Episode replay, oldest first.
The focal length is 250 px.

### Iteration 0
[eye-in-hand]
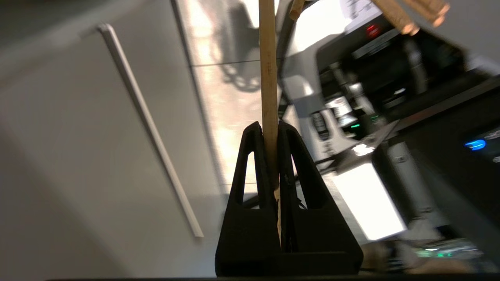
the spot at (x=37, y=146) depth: 261 mm.
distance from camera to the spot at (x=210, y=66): 886 mm.

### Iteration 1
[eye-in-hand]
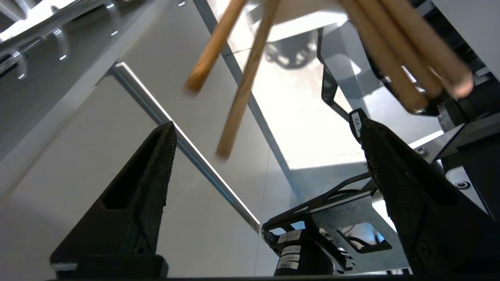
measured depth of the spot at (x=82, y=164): 326 mm.
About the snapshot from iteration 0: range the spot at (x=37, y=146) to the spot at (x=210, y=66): 689 mm.
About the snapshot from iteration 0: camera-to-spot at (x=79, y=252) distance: 306 mm.

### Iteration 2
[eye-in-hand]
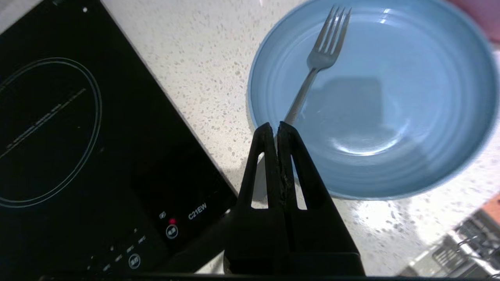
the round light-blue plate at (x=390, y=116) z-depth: 216 mm.
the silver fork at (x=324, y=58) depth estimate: 238 mm.
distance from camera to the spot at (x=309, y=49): 246 mm.
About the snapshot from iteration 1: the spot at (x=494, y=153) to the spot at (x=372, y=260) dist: 223 mm.
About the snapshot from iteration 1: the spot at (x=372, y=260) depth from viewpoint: 375 mm.
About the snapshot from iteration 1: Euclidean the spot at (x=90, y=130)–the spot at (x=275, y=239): 336 mm.
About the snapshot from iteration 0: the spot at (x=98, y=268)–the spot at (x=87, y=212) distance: 78 mm.
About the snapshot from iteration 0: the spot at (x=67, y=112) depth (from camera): 305 mm.
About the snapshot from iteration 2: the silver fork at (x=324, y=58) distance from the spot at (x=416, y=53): 78 mm.
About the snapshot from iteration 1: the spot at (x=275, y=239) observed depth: 438 mm.
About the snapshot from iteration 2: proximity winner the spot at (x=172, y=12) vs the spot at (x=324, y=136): The spot at (x=324, y=136).
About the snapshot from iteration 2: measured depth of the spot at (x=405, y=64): 220 mm.
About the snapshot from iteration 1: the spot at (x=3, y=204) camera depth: 247 mm.
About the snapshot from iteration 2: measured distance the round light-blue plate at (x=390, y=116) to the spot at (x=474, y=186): 81 mm.
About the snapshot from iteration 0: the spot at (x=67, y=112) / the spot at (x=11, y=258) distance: 163 mm.
